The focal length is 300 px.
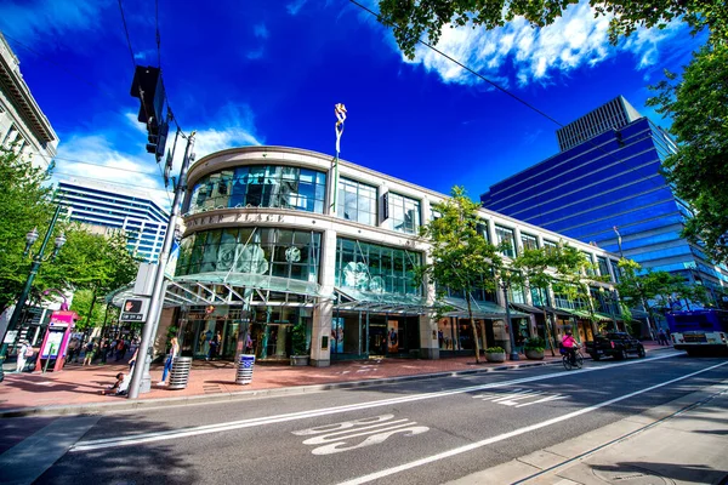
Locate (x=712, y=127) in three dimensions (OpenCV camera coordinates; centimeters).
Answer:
(1542, -507, 1320)

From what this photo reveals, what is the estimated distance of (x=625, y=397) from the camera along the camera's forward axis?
8547 millimetres

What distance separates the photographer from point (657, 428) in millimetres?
5492

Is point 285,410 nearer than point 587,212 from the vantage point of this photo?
Yes

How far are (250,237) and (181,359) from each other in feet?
33.5

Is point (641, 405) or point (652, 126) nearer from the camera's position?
point (641, 405)

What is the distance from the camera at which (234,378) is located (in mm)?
13109

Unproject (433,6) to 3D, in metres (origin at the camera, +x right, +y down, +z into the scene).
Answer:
(1.77, -5.97, 7.55)

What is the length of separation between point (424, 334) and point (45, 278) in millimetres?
24435

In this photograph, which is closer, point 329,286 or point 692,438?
point 692,438

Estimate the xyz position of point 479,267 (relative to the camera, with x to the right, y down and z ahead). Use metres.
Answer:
(7.62, 1.64, 19.64)

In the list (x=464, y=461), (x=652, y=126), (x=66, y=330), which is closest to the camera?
(x=464, y=461)

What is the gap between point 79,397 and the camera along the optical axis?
358 inches

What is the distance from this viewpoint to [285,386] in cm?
1132

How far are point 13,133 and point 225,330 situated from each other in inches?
1317

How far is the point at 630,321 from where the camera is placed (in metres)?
42.3

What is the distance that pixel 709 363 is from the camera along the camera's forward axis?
16125 mm

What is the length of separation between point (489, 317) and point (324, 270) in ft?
50.0

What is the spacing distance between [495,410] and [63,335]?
20.5m

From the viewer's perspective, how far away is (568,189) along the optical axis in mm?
79625

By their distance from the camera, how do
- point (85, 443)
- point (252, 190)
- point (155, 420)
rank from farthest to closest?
point (252, 190)
point (155, 420)
point (85, 443)

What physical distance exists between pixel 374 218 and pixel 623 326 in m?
44.4

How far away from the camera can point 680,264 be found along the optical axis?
60375 millimetres
